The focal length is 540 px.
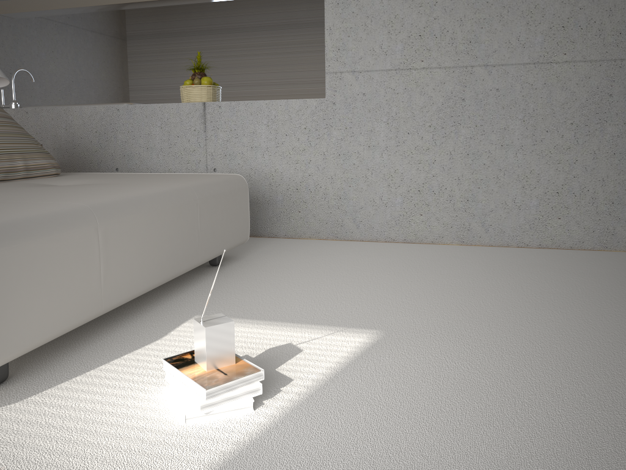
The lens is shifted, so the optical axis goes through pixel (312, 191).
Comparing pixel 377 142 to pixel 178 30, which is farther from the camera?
pixel 178 30

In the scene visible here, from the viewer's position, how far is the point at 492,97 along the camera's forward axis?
3.52m

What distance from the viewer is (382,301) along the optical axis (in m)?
2.46

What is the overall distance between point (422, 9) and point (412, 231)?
149 centimetres

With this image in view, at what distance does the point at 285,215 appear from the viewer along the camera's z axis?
3985 mm

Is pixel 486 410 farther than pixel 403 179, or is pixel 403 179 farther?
pixel 403 179

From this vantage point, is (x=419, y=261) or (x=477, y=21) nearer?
(x=419, y=261)

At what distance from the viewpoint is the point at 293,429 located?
55.1 inches

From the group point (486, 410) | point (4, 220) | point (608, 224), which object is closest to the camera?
point (486, 410)

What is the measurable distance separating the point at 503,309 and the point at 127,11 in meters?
8.16

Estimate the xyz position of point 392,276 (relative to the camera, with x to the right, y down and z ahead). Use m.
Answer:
(0.43, 0.45, 2.89)

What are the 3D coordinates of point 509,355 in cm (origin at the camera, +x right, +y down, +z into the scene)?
(67, 56, 185)

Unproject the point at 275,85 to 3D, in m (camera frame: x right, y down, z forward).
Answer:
(-0.57, -1.60, 8.16)

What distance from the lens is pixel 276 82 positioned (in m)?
8.15

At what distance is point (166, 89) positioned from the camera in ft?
28.4

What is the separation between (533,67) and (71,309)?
2984 mm

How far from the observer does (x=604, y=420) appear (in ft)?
4.67

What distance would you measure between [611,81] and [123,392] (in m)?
3.21

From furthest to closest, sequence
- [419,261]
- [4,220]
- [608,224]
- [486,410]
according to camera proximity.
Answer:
[608,224], [419,261], [4,220], [486,410]

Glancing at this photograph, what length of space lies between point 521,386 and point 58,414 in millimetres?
1334

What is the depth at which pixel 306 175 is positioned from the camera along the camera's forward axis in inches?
154

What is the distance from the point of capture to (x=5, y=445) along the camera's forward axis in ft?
4.42

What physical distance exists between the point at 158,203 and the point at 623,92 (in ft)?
9.26
